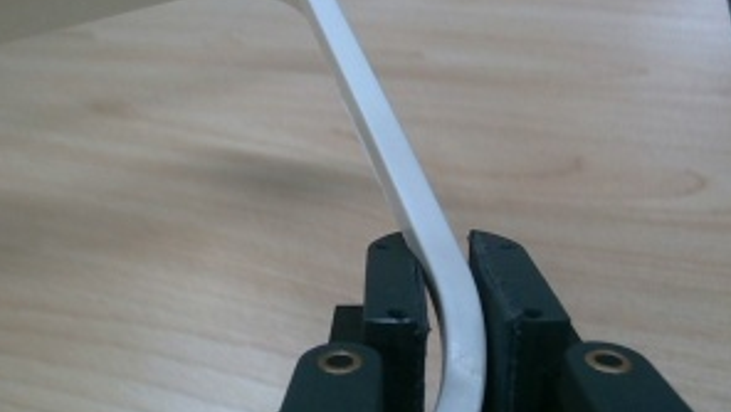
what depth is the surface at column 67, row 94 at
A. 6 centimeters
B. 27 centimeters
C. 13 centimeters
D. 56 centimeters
B. 27 centimeters
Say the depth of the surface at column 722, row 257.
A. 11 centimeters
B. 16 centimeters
B. 16 centimeters
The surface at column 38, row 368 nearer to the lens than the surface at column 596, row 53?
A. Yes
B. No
A. Yes
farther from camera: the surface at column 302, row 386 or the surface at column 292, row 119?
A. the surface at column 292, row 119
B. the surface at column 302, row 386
A. the surface at column 292, row 119
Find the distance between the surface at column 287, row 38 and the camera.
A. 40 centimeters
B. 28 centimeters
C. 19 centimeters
B. 28 centimeters
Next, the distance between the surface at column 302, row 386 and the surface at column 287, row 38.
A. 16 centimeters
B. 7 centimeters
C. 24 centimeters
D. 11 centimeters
C. 24 centimeters
